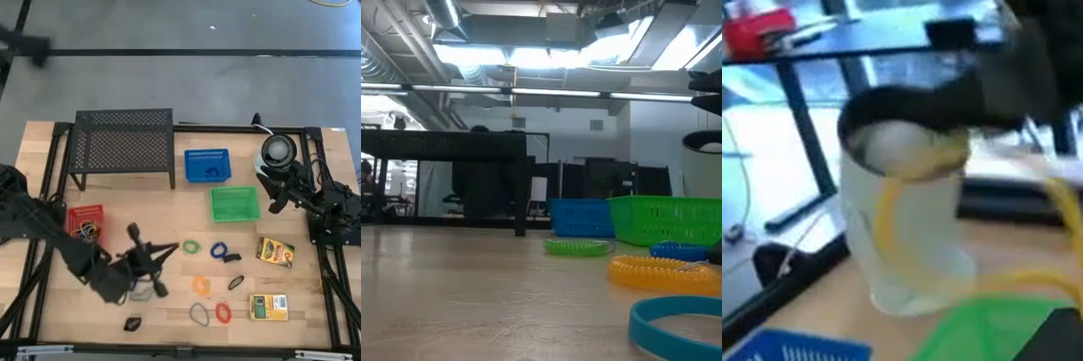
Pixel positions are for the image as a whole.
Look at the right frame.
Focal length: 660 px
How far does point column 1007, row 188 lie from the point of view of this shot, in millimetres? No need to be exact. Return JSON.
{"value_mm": 761}

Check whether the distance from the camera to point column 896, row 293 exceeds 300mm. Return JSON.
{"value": true}

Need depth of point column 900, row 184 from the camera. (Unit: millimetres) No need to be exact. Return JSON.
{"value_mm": 514}

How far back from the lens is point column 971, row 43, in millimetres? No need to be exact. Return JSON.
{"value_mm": 2096}

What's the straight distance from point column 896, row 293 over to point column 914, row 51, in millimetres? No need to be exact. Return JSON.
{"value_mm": 1775}

